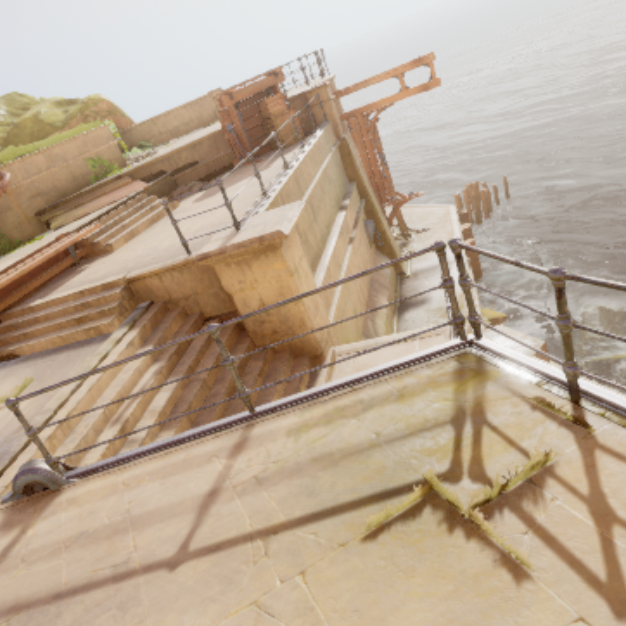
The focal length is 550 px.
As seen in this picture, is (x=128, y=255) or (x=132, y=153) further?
(x=132, y=153)

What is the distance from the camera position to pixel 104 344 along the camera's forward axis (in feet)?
28.1

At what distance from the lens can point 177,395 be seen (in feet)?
25.6

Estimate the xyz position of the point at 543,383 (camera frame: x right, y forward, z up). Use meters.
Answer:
(1.71, 4.28, -0.53)

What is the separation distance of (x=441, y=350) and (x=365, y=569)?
229cm

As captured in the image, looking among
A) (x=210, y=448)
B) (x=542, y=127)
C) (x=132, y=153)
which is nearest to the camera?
(x=210, y=448)

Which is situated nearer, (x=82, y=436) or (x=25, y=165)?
(x=82, y=436)

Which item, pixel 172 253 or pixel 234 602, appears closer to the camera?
pixel 234 602

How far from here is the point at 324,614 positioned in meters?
3.09

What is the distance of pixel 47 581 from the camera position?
4.05 m

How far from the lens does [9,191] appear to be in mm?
13895

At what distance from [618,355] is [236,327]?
11277mm

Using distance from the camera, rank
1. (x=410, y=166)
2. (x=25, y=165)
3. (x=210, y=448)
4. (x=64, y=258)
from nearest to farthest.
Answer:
(x=210, y=448) < (x=64, y=258) < (x=25, y=165) < (x=410, y=166)

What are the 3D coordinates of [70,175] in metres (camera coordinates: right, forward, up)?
(-7.03, 15.57, 3.94)

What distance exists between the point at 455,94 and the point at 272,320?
6771 cm

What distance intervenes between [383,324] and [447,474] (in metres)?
12.2

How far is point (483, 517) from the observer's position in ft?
11.0

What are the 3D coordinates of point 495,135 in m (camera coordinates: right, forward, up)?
(13.76, 44.23, 13.49)

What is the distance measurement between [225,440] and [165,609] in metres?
1.71

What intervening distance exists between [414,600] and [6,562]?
3495 mm

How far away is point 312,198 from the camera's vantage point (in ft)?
45.3

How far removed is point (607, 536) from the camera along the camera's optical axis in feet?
9.88

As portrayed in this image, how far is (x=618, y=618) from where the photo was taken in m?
2.63
